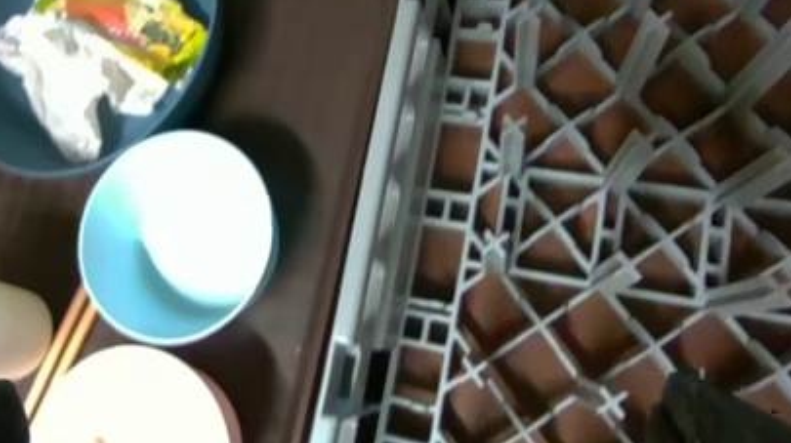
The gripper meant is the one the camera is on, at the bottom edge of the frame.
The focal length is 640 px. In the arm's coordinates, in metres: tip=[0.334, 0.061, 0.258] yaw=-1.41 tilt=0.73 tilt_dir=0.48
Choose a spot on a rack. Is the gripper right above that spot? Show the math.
Rack: at (647, 145)
Spot straight below the gripper: (457, 386)
Error right in the picture ≈ 0.088 m
Error up in the picture ≈ 0.100 m
Picture right, in the arm's axes = (cos(yaw), sin(yaw)) = (cos(-1.41), sin(-1.41)) = (0.160, -0.987)
Picture up, in the arm's axes = (-sin(yaw), cos(yaw)) = (0.987, 0.160)
Move = error right × picture right + error up × picture up = 0.088 × (0.160, -0.987) + 0.100 × (0.987, 0.160) = (0.113, -0.071) m
Goal = tip + move = (0.334, 0.061) + (0.113, -0.071) = (0.447, -0.010) m
Distance to move = √(0.113² + (-0.071)²) = 0.133 m
Lined up (within 0.02 m)? 0.133 ≥ 0.02, so no
